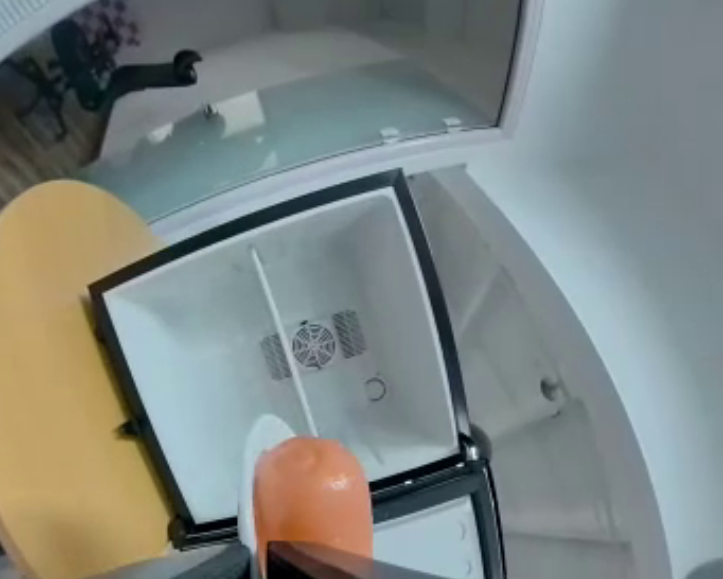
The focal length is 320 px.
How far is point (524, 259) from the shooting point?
156.6 cm

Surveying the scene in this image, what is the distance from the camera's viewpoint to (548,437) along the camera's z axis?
3.07 metres

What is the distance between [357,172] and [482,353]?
8.985 ft

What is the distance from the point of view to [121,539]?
0.22 meters

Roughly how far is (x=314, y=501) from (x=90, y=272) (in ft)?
1.70

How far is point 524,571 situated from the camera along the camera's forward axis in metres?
3.08

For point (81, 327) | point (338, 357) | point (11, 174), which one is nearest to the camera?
point (81, 327)

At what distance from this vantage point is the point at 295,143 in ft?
5.29

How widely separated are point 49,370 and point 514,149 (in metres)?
2.12

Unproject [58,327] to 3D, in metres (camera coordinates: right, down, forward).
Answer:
(-0.362, 0.023, 0.278)

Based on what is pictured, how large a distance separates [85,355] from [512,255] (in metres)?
1.74

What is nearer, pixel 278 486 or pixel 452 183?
pixel 278 486

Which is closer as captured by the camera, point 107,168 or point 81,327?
point 81,327

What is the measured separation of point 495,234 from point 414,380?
4.571ft

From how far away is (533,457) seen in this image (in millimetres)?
3270

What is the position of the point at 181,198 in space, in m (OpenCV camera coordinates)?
(-0.849, -0.501, 1.457)

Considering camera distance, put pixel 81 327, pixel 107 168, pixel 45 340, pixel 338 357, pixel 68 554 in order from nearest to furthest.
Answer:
1. pixel 68 554
2. pixel 45 340
3. pixel 81 327
4. pixel 338 357
5. pixel 107 168

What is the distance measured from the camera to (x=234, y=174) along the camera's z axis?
4.973ft

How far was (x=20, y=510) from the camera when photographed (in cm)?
12.1

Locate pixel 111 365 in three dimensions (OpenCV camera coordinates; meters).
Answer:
(-0.360, 0.094, 0.363)

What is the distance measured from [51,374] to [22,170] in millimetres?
1712

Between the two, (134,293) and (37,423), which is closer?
(37,423)

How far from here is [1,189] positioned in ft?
2.89
